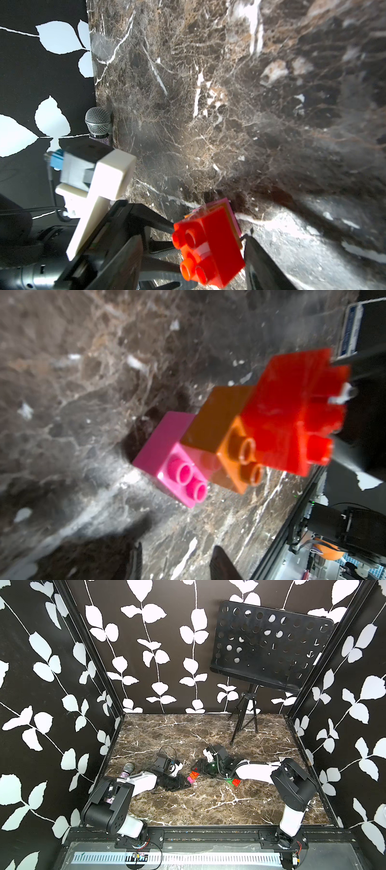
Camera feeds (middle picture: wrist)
Where's the red brick at (293, 404) relative to the claw, left or right? -> Right
How far would my fingertips travel in a straight line to get to the pink brick at (171, 449)? -> Approx. 0.054m
Where is the orange brick at (213, 424) left-right relative to the gripper fingers, and how far? -> Right 0.016m
how much further does the gripper need to advance to be level with the orange brick at (213, 424) -> Approx. 0.008m
